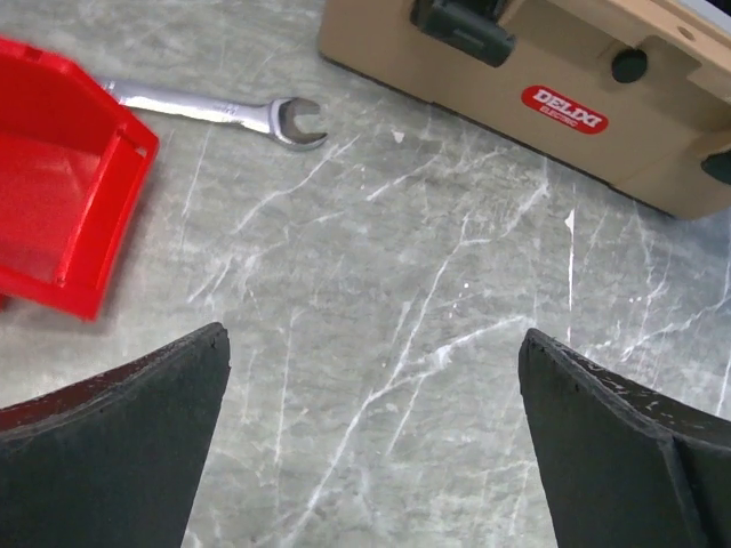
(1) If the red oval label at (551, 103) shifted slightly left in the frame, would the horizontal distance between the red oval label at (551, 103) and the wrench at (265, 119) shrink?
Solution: yes
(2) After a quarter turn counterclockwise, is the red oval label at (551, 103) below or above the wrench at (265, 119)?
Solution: above
